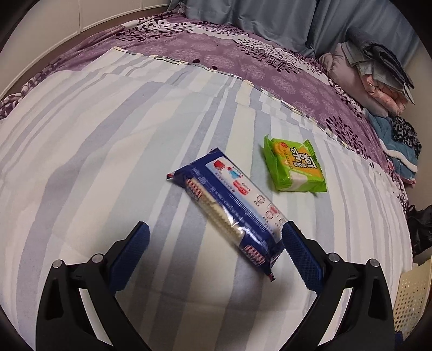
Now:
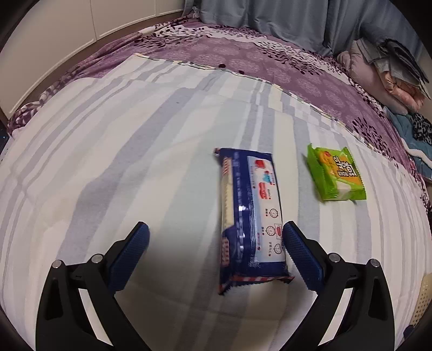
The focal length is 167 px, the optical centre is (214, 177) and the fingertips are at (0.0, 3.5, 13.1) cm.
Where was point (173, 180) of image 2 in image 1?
[127, 165]
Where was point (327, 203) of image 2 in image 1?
[282, 194]
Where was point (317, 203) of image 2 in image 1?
[270, 193]
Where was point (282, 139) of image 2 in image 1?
[239, 130]
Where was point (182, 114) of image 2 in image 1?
[145, 106]
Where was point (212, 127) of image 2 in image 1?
[170, 117]
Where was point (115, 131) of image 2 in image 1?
[84, 121]
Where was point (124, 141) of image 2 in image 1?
[90, 130]
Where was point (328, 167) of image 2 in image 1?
[282, 157]
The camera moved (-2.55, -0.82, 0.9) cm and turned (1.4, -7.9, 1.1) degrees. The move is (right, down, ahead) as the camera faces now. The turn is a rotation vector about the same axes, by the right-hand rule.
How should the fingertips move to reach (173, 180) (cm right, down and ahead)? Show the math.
Same point in image 1: (127, 165)
Lens distortion: too large to triangulate
Depth ~ 14.2 cm
Right of the camera = (x - centre x) * depth / focal length = (173 - 214) * 14.2 / 167 = -3.5 cm
Down from the camera = (y - centre y) * depth / focal length = (180 - 177) * 14.2 / 167 = 0.3 cm
From the fingertips = (right, down, depth) - fingertips = (-3.5, 0.3, 14.2) - (0.0, 3.5, 13.1) = (-3.5, -3.2, 1.1) cm
Would closing now pinch that exact spot? no
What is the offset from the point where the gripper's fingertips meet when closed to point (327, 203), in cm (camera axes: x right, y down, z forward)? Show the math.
Same point in image 1: (282, 194)
Lens distortion: too large to triangulate
Depth ~ 14.6 cm
Right of the camera ~ 12.1 cm
Down from the camera ~ 2.8 cm
From the fingertips = (right, down, depth) - fingertips = (12.1, 2.8, 14.6) - (0.0, 3.5, 13.1) = (12.1, -0.7, 1.5) cm
Would closing now pinch that exact spot? no
